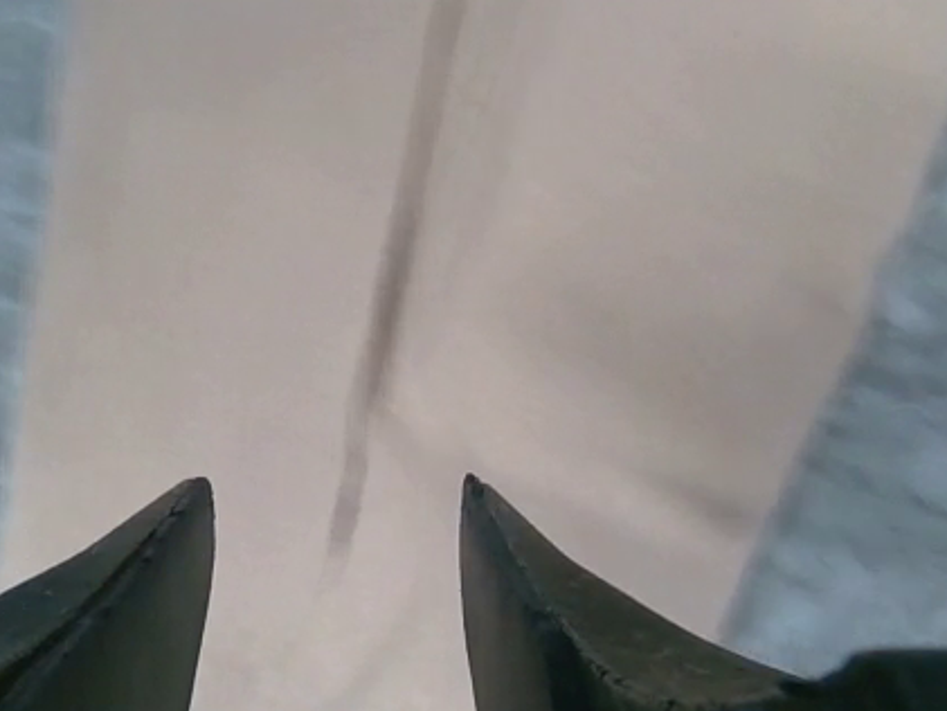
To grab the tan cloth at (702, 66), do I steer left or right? right
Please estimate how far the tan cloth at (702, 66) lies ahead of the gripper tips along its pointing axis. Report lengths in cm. approx. 11.4 cm
